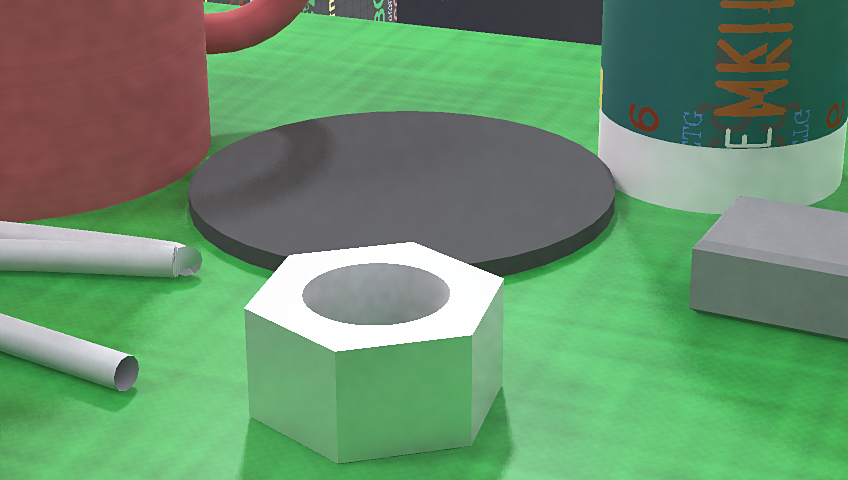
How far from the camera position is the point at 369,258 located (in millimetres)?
312

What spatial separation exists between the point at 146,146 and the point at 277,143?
0.113 feet

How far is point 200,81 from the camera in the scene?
1.339 feet

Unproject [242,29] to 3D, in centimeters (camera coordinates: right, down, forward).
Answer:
(-4.4, -5.1, 43.0)

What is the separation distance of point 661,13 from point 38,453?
16.0 centimetres

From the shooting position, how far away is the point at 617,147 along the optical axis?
1.288 ft

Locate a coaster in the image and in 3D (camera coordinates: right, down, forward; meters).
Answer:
(404,190), at (-0.004, -0.011, 0.385)

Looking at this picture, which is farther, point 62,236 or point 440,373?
point 62,236

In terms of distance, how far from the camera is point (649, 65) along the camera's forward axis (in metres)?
0.377

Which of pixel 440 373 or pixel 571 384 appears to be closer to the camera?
pixel 440 373

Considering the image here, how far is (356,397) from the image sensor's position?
28.3 centimetres

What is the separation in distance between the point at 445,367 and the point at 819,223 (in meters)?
0.092

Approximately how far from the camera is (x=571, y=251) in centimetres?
36.3

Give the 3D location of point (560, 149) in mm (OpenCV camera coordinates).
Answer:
(31, -21, 408)

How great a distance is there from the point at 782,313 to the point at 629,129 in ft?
0.239

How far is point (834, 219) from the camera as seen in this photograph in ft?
1.117

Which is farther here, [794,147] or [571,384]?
[794,147]

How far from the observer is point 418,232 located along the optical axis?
14.33 inches
